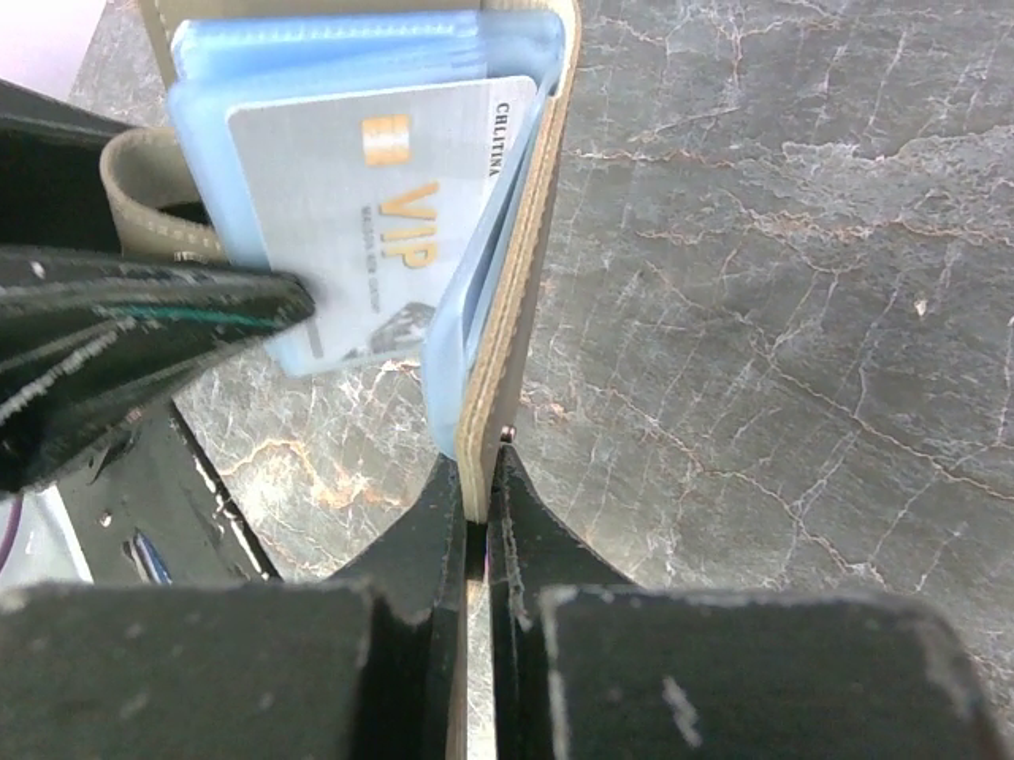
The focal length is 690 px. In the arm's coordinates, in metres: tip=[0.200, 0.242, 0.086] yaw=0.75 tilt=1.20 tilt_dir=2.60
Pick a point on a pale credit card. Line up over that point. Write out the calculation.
Pale credit card: at (371, 165)
Where the gripper would land: (633, 481)
Gap right in the picture ≈ 0.005 m (as if seen from straight overhead; perspective puts the point's pixel left of the landing spot)
Gap up in the picture ≈ 0.051 m
Picture right, in the arm's axes = (cos(yaw), sin(yaw)) = (cos(0.75), sin(0.75)) = (0.732, 0.682)
Picture up, in the arm's axes = (-sin(yaw), cos(yaw)) = (-0.682, 0.732)
Move = gap right × picture right + gap up × picture up = 0.005 × (0.732, 0.682) + 0.051 × (-0.682, 0.732) = (-0.031, 0.041) m
Goal = tip + move = (0.200, 0.242) + (-0.031, 0.041) = (0.169, 0.283) m
Distance to move = √((-0.031)² + 0.041²) = 0.051 m
Lined up to begin with (within 0.02 m)? 0.051 ≥ 0.02, so no
